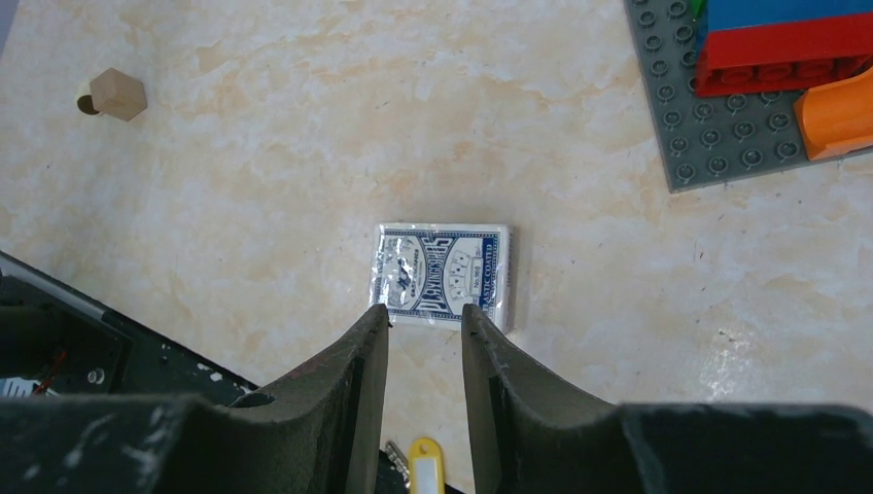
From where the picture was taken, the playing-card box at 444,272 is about 11 inches away.
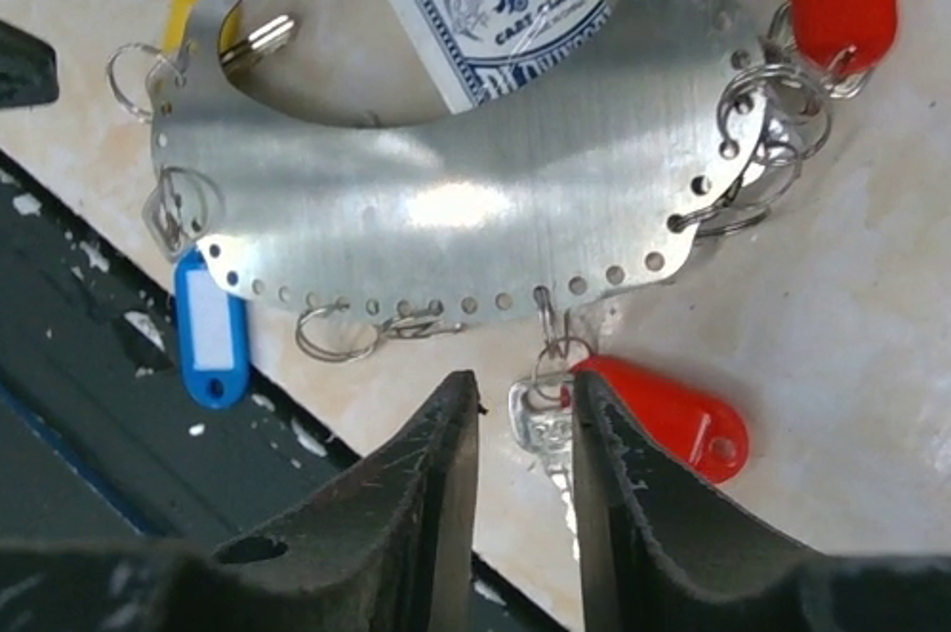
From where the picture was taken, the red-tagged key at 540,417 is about 9 inches away.
